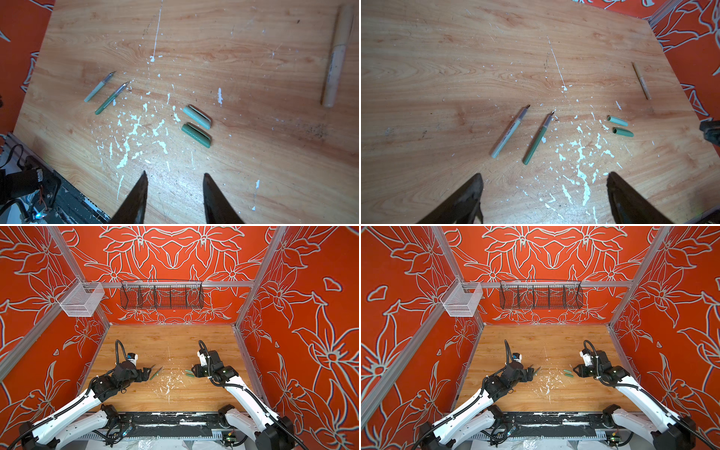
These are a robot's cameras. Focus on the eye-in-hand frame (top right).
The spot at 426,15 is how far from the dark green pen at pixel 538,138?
Close to 37.1 centimeters.
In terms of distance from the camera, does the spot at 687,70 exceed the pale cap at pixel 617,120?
yes
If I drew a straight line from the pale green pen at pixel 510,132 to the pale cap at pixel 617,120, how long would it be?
Around 27.9 centimeters.
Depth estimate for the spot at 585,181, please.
27.0 centimeters from the camera.
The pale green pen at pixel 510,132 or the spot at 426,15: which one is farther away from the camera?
The spot at 426,15 sits farther back.
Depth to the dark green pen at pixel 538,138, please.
Maybe 26.5 centimeters.
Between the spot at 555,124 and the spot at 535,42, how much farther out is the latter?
By about 6.8 centimeters.
